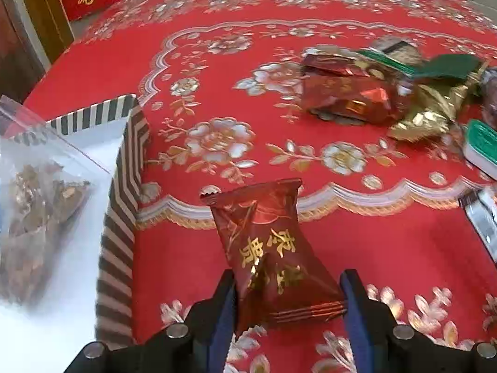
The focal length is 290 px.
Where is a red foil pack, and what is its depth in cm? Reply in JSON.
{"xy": [282, 280], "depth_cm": 10.2}
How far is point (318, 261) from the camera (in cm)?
10.9
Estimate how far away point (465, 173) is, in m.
0.185
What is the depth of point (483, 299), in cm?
13.7
